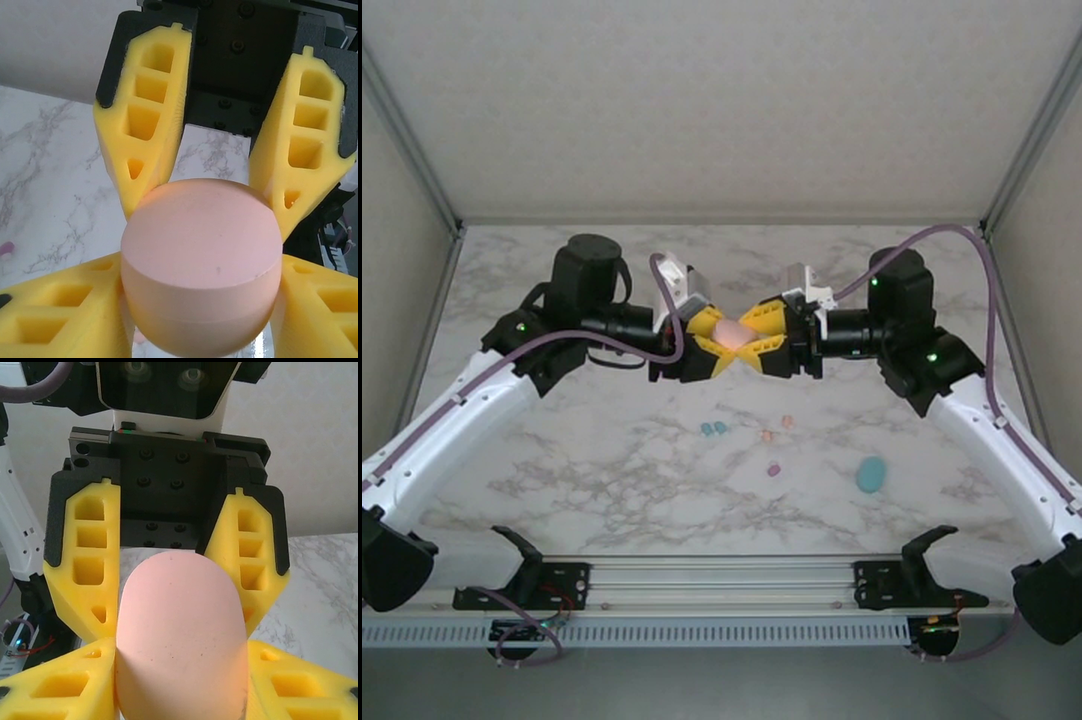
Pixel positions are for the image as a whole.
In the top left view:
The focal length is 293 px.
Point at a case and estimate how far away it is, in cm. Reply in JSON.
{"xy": [198, 269], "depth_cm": 6.0}
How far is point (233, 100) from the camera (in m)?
0.146
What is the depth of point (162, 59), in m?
0.100
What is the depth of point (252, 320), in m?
0.065
